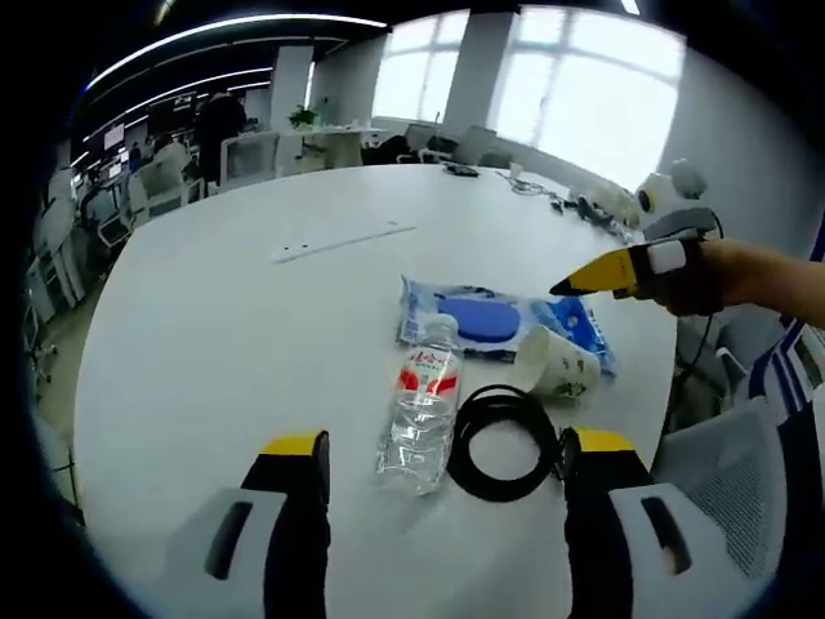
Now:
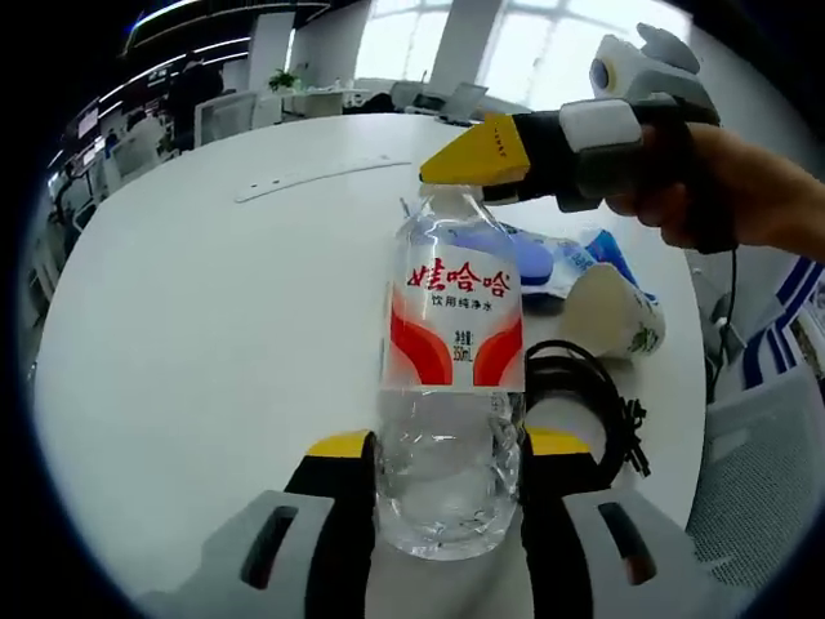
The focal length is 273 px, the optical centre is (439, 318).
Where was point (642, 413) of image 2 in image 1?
[573, 438]
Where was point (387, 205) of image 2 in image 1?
[394, 274]
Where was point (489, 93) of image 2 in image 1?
[498, 135]
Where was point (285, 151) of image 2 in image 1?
[311, 210]
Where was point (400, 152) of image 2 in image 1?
[414, 216]
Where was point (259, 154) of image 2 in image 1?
[288, 210]
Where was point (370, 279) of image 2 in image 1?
[379, 337]
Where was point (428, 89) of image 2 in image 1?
[441, 131]
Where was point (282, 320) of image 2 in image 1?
[320, 363]
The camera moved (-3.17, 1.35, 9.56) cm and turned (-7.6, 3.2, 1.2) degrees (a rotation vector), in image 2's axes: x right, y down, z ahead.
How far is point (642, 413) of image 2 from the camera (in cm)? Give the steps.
Match in image 1: (573, 438)
Lens distortion: too large to triangulate
Depth ≈ 15.5 cm
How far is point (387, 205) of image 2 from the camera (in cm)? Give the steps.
Match in image 1: (394, 274)
Lens distortion: too large to triangulate
Depth ≈ 29.5 cm
